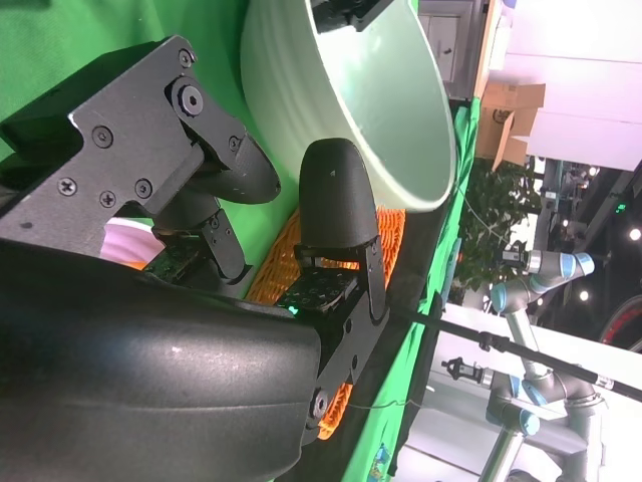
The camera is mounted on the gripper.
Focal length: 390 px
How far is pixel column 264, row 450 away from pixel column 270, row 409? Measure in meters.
0.007 m.
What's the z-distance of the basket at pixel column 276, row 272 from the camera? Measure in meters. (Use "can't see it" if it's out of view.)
0.368 m.
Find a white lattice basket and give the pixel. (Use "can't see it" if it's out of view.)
can't see it
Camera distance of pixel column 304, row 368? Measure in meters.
0.069 m.
